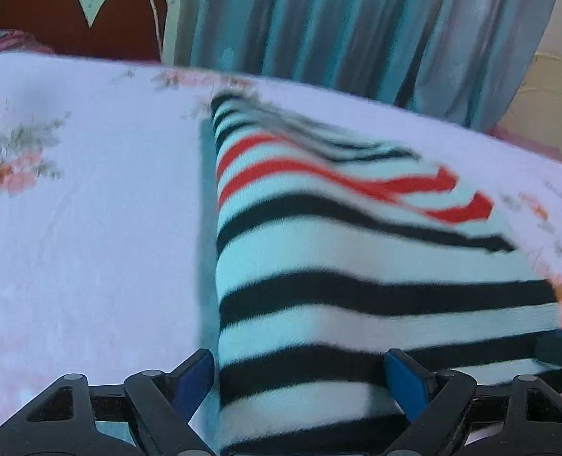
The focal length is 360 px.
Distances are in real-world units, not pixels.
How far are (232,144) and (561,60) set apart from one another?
211.2 centimetres

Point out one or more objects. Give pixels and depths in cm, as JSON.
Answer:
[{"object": "red scalloped headboard", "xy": [74, 20], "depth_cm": 111.4}, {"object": "floral bed sheet", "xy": [60, 226], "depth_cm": 18.1}]

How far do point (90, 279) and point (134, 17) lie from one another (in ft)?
4.707

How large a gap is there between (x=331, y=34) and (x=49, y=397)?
59.25 inches

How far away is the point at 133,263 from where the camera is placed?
0.574 ft

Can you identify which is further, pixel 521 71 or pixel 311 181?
pixel 521 71

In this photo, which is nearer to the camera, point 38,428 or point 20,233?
point 38,428

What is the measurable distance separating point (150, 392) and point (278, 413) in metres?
0.051

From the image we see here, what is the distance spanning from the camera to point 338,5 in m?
1.220

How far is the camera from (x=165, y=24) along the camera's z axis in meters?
1.221

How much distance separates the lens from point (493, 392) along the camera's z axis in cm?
7.7

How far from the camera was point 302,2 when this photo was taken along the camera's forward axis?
47.58 inches

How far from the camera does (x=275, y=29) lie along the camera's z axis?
4.151 feet

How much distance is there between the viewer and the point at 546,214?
1.221ft

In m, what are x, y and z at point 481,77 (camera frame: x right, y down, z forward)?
(0.885, -0.711, 1.338)

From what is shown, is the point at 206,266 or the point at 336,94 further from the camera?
the point at 336,94

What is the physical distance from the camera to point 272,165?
0.676ft

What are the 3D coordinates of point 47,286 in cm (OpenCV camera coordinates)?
(-11.6, 2.5, 14.9)
